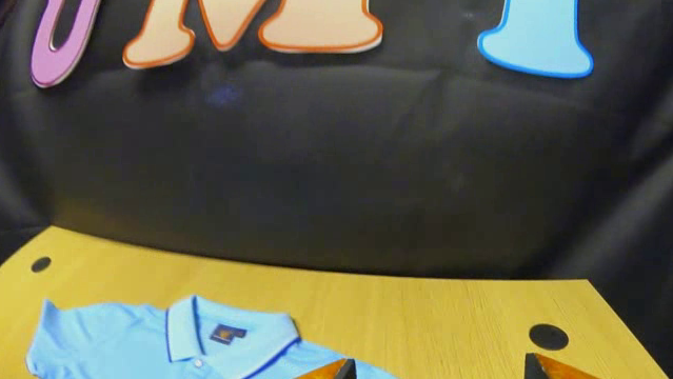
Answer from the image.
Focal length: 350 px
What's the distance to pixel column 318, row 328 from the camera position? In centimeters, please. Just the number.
36.9
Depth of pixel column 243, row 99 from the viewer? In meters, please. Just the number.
0.406
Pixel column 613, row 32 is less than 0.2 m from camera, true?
no
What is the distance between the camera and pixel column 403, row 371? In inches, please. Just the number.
11.8
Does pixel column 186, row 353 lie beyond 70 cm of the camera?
no
